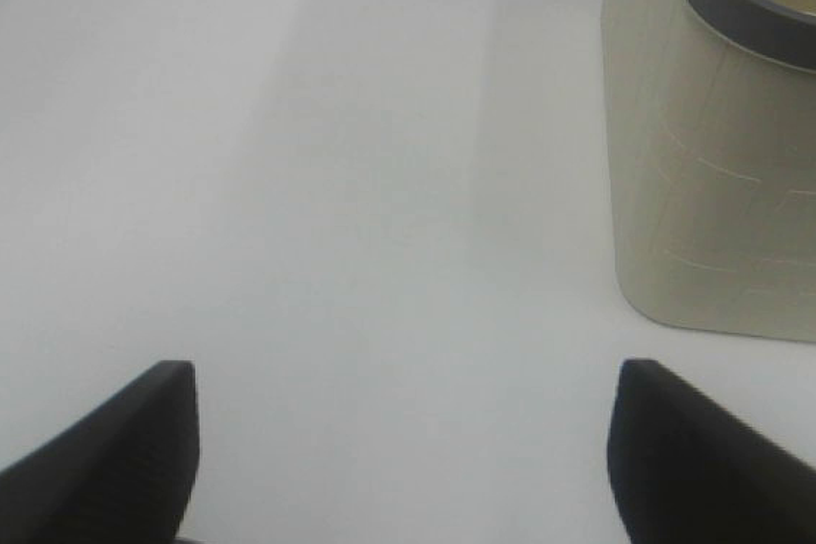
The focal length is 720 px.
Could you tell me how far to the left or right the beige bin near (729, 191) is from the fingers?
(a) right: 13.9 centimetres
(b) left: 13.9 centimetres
(a) right: 13.9 centimetres
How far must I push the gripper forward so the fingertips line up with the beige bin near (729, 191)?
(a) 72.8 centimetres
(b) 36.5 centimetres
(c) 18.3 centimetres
(c) 18.3 centimetres
